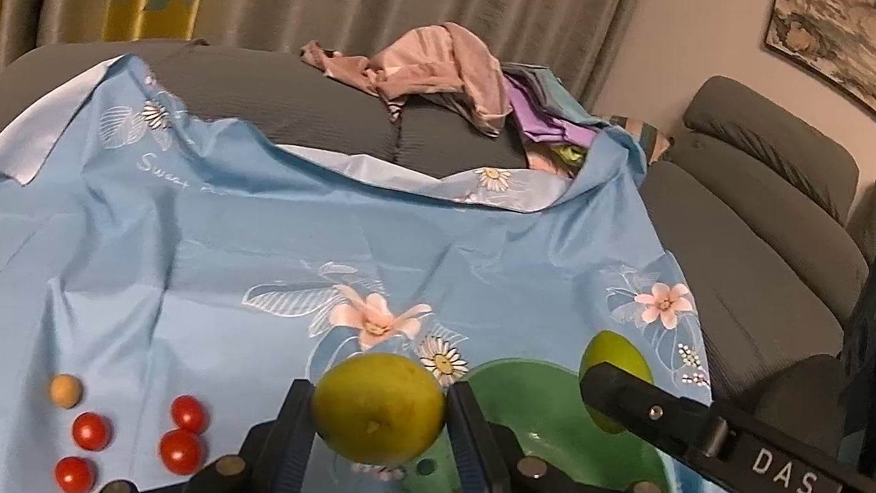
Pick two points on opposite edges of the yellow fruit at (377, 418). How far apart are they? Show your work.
Physical size ~ 3.2 cm
Edge pixels: (377, 353), (377, 465)
Size in pixels = 465 - 353 = 112 px
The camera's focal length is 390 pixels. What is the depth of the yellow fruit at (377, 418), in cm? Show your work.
Depth = focal length * physical size / size in pixels = 390 * 3.2 / 112 = 11.1 cm
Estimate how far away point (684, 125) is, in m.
0.806
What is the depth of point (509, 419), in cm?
32.7
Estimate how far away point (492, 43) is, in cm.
102.2
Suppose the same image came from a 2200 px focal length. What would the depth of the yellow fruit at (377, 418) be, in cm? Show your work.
Depth = focal length * physical size / size in pixels = 2200 * 3.2 / 112 = 62.9 cm
